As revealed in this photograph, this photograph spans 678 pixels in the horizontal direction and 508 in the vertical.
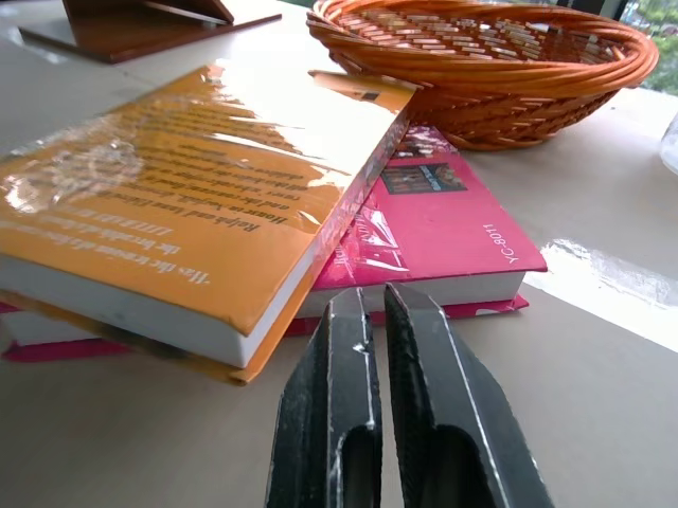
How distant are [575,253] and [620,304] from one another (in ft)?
0.111

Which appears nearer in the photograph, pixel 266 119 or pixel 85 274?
pixel 85 274

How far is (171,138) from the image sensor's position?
178mm

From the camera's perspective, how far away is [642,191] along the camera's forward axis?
0.261 m

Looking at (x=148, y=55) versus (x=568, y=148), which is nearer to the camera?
(x=568, y=148)

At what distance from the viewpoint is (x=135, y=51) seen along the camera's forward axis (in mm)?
384

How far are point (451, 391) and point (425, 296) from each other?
2.6cm

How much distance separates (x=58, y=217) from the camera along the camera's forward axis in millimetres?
127

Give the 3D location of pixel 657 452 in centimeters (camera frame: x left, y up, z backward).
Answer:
(-10.4, -6.4, -13.1)

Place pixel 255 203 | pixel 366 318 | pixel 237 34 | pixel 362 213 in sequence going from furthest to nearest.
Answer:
pixel 237 34, pixel 362 213, pixel 255 203, pixel 366 318

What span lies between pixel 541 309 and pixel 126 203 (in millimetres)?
167

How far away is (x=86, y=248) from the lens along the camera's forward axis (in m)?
0.116

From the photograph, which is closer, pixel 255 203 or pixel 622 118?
pixel 255 203

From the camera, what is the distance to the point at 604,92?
0.241 meters

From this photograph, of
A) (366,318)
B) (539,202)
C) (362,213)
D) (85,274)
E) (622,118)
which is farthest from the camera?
(622,118)

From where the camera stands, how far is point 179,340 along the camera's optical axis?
10.9 cm

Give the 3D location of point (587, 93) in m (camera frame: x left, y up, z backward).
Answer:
(-0.148, 0.093, -0.237)

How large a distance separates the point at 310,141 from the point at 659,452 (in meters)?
0.170

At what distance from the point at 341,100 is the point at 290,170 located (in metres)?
0.093

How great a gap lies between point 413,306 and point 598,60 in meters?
0.351

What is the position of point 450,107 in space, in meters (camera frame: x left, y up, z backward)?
(-0.075, 0.093, -0.262)

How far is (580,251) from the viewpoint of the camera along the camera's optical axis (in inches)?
8.22

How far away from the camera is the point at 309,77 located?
261 mm
